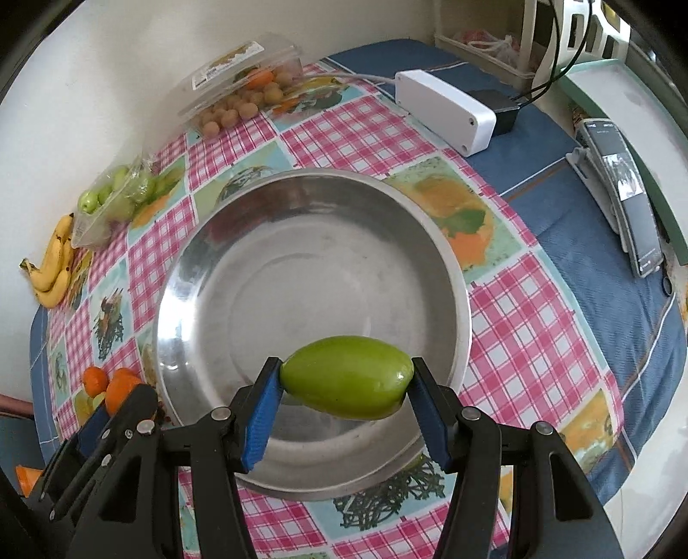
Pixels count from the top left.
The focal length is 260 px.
Question: What would you say the width of the smooth green oval fruit at (349, 377) is in cm?
Answer: The real-world width of the smooth green oval fruit at (349, 377) is close to 3.3 centimeters.

Question: Give me the longest visible dimension of the smooth green oval fruit at (349, 377). Measure in cm.
Answer: In real life, the smooth green oval fruit at (349, 377) is about 4.8 centimeters long.

Question: Give me the range from the camera to the smooth green oval fruit at (349, 377). Measure in cm.
Answer: The smooth green oval fruit at (349, 377) sits 9.4 centimeters from the camera.

